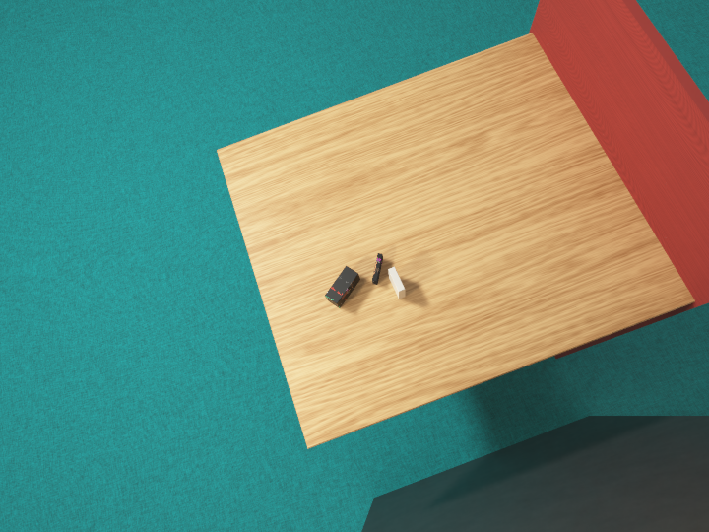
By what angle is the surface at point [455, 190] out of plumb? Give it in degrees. About 90°.
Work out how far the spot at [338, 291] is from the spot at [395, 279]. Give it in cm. About 12 centimetres.
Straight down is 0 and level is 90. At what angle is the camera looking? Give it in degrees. About 18°.
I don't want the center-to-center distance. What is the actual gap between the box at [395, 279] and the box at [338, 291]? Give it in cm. About 6 centimetres.
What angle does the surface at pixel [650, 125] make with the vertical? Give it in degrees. About 0°.
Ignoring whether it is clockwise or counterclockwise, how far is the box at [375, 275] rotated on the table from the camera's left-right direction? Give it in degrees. About 78°.
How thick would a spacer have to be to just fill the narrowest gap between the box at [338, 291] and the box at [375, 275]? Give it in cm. About 3 centimetres.
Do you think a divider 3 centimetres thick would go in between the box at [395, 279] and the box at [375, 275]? No.
